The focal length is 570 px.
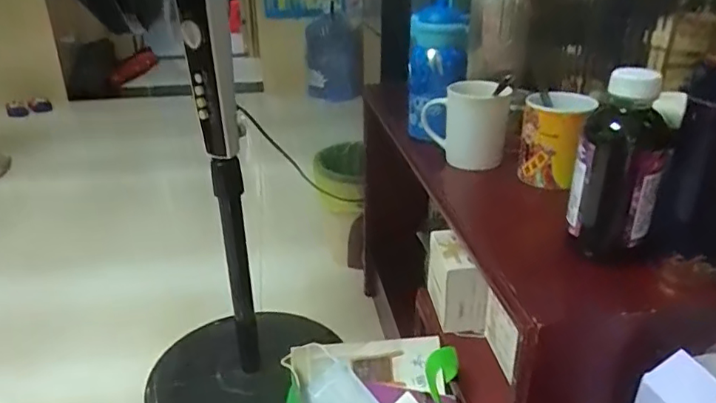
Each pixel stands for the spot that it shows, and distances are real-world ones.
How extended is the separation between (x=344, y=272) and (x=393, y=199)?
0.837 feet

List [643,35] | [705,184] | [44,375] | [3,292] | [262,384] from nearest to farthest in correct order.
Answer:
[705,184] < [643,35] < [262,384] < [44,375] < [3,292]

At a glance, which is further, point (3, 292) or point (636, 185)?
point (3, 292)

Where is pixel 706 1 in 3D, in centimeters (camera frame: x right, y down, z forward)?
(32.7, -18.7, 53.1)

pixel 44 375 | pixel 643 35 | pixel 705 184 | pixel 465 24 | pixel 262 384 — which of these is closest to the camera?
pixel 705 184

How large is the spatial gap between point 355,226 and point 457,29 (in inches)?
29.23

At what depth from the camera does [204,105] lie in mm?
830

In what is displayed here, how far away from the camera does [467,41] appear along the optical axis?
805 millimetres

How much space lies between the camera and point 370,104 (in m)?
1.09

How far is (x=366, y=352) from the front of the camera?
664mm

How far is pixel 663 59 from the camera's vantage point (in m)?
0.56

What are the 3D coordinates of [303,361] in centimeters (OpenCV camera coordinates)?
(-6.3, 18.6, 65.7)

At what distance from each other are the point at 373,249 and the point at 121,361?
0.66 metres

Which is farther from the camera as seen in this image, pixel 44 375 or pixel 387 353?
pixel 44 375

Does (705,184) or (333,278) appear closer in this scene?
(705,184)

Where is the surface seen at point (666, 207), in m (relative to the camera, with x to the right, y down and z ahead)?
(0.273, 0.005, 0.499)

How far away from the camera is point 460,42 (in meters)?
0.80

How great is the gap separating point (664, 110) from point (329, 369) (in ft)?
1.41

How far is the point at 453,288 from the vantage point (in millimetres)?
673

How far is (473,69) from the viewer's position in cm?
83.5

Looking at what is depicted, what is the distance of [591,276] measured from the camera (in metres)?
0.53

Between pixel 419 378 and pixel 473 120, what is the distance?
12.51 inches

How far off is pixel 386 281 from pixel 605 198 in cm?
107.2
